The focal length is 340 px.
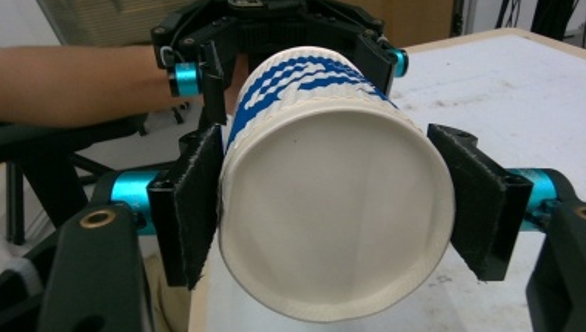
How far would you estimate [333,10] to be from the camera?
20.3 cm

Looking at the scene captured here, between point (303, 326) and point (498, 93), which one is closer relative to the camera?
point (303, 326)

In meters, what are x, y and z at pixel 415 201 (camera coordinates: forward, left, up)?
(0.078, -0.029, -0.008)

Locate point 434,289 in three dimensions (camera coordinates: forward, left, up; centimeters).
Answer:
(21.7, -9.2, -8.1)

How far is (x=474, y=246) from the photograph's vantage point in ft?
0.262

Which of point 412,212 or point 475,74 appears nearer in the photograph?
point 412,212

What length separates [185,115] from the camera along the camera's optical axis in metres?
2.158

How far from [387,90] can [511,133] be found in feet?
0.826

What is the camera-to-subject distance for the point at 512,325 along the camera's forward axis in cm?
19.1

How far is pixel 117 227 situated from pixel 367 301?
0.204 ft

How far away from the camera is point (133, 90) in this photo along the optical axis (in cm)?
36.2

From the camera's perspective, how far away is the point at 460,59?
0.518 metres

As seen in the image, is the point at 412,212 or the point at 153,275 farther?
the point at 153,275

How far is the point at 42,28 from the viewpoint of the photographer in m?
2.143

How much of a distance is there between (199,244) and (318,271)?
0.030 meters

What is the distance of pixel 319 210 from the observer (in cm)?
7.7

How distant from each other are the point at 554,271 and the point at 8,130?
519 mm
